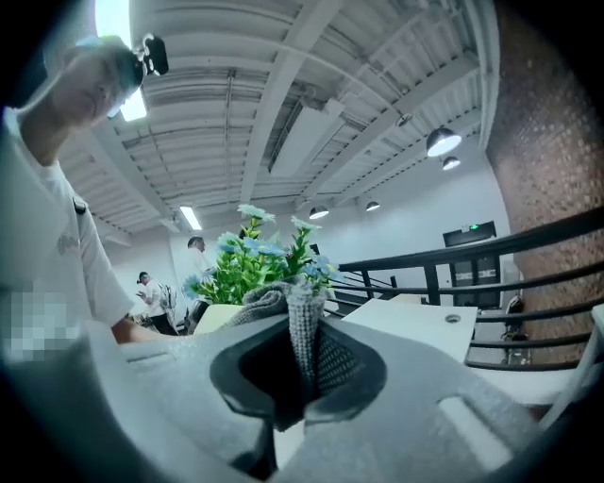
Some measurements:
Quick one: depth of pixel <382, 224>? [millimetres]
5996 mm

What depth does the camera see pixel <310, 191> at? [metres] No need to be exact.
4.05 m

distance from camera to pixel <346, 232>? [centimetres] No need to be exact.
595 cm

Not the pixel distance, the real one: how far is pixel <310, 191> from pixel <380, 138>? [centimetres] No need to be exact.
236 cm

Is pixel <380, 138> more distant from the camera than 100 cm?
yes

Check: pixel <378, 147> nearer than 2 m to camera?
no

